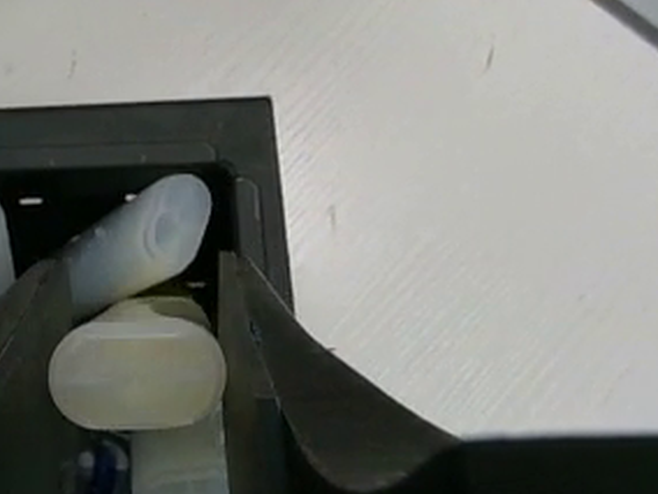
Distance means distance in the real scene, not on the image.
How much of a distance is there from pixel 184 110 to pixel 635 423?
212 mm

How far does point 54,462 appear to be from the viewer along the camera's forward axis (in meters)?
0.113

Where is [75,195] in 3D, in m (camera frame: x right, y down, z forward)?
(-0.058, -0.011, 0.202)

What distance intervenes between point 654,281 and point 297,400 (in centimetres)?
29.2

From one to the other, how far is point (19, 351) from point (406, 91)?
277mm

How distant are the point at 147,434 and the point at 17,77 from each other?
7.88 inches

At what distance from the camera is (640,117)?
373 mm

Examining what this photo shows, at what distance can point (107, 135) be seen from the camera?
19.7 cm

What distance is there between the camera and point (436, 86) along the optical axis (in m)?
0.362

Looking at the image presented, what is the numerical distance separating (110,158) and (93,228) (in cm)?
1.6

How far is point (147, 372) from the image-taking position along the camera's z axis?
13.8cm

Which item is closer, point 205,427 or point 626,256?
point 205,427

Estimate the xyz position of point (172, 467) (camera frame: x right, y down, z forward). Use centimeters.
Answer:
(-3.1, 4.3, 18.0)

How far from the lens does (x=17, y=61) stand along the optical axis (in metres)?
0.335

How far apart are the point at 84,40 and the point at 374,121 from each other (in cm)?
11.6

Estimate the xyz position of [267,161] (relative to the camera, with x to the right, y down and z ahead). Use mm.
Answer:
(-14, -19, 203)

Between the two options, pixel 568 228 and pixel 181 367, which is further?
pixel 568 228

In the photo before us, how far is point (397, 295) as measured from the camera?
33.6cm

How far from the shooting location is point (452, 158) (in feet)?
1.165

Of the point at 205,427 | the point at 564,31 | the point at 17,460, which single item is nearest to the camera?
the point at 17,460

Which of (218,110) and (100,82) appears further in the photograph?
(100,82)

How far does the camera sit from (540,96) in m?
0.369

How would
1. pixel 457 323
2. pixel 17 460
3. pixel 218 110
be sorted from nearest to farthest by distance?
pixel 17 460 → pixel 218 110 → pixel 457 323
